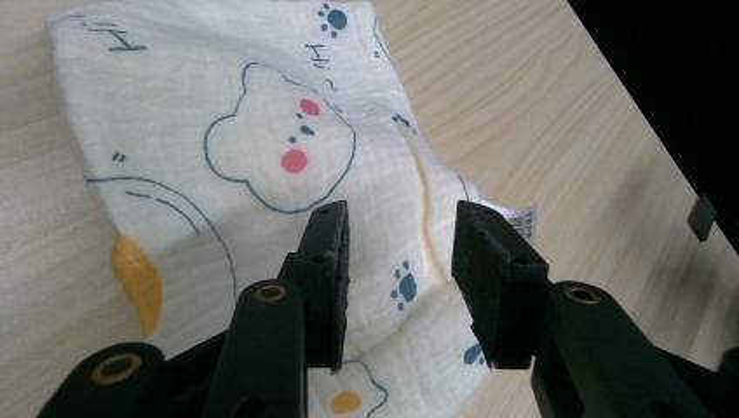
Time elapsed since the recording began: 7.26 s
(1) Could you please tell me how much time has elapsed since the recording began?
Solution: 7.26 s
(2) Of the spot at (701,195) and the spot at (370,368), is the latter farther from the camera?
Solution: no
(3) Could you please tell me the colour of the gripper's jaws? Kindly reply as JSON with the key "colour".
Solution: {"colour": "black"}
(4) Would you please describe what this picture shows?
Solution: A black two-jaw gripper is positioned over a folded white cloth printed with cartoon animal faces and paw prints, lying on a light wood-grain surface.
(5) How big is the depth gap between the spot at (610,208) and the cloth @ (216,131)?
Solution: Something like 14.3cm.
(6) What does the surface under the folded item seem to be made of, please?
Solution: Light wood or wood-effect laminate
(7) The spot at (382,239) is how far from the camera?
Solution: 13.5cm, roughly.
